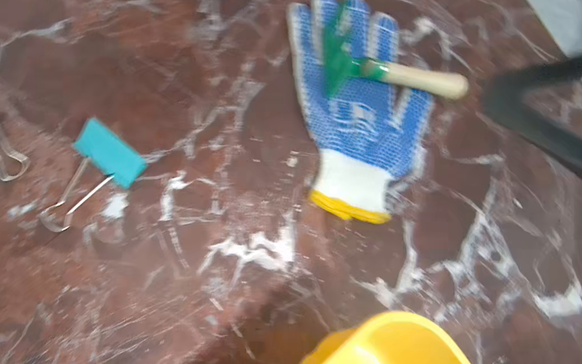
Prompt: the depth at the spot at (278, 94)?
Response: Its depth is about 0.369 m.

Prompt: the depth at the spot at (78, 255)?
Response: Its depth is about 0.243 m.

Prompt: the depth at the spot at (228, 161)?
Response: Its depth is about 0.323 m.

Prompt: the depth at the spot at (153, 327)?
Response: Its depth is about 0.253 m.

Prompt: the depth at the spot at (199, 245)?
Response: Its depth is about 0.288 m.

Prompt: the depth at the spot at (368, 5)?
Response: Its depth is about 0.460 m.

